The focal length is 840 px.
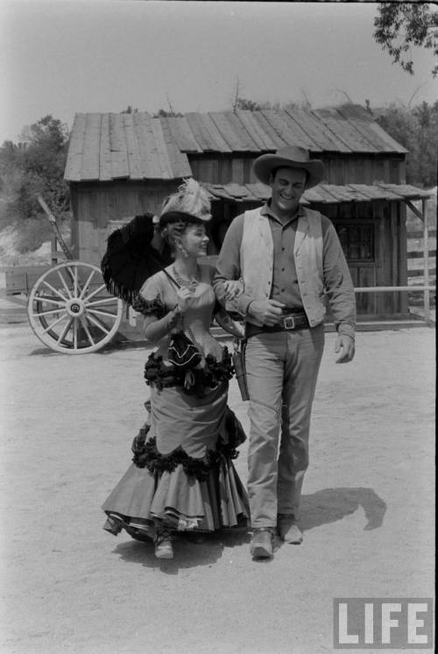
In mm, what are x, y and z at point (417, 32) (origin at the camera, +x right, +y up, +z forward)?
(1365, 2023, 5793)

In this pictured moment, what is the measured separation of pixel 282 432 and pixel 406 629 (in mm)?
1249

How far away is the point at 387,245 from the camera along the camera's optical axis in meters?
15.1

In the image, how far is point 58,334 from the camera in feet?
44.6

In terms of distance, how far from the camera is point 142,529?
12.6 feet

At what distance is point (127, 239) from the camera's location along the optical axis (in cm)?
403

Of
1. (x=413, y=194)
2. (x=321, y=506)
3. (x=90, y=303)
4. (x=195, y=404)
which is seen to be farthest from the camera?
(x=413, y=194)

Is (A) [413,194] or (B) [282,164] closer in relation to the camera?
(B) [282,164]

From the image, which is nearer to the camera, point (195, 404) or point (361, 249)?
point (195, 404)

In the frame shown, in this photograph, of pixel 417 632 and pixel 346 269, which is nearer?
pixel 417 632

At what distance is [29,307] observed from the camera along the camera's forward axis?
1175 cm

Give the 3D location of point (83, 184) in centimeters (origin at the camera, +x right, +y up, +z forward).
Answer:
(-211, 222, 1312)

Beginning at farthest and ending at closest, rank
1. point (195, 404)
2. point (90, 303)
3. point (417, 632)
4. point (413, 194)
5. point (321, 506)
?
point (413, 194), point (90, 303), point (321, 506), point (195, 404), point (417, 632)

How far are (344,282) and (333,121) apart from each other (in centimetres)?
1224

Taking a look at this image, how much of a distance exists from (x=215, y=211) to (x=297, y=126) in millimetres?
2322

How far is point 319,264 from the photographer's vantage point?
4.06 metres

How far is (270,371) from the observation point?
3971mm

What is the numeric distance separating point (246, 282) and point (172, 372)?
22.3 inches

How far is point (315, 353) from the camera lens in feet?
13.2

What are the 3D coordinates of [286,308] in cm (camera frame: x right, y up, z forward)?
(32, 9, 400)

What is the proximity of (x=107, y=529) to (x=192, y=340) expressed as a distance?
96 centimetres

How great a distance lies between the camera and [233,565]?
381 cm

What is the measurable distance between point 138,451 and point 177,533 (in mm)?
525
